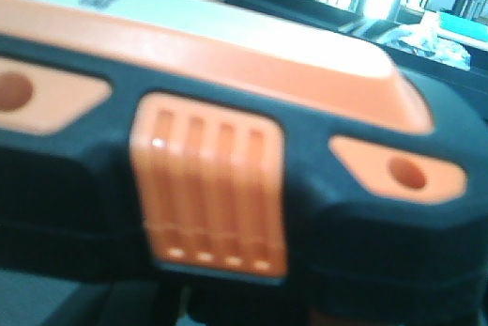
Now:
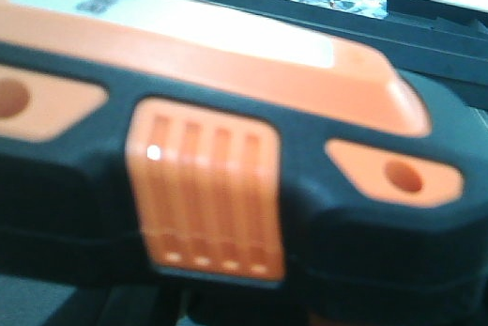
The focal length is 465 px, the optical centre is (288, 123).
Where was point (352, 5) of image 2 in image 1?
[433, 54]
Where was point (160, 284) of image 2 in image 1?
on the gripper
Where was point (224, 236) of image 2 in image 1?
moved
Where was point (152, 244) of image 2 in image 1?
moved
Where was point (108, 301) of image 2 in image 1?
on the gripper
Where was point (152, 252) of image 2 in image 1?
moved
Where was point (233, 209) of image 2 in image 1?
moved
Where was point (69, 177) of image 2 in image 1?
on the gripper
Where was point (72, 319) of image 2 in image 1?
on the gripper
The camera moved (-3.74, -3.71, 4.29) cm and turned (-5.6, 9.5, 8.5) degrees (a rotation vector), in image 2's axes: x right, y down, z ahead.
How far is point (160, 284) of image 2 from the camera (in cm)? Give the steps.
Same point in image 1: it moves with the camera, so can't triangulate
Depth ~ 6.8 cm
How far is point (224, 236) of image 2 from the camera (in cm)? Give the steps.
Same point in image 1: it moved, so can't triangulate
Depth ~ 6.3 cm
